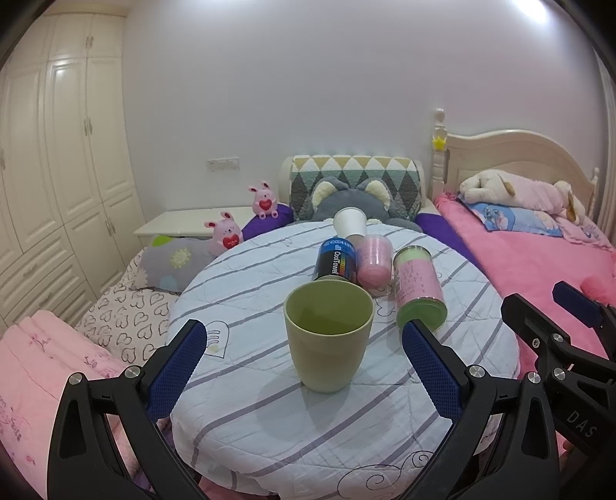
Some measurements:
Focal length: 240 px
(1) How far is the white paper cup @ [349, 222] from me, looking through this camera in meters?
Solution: ~0.448 meters.
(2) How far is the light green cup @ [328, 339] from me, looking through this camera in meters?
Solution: ~0.163 meters.
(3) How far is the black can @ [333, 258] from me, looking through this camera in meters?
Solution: ~0.330 meters.
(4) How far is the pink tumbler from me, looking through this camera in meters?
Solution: ~0.338 meters.
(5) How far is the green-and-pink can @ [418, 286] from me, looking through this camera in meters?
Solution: ~0.255 meters.
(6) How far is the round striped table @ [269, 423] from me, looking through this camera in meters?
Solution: ~0.183 meters.
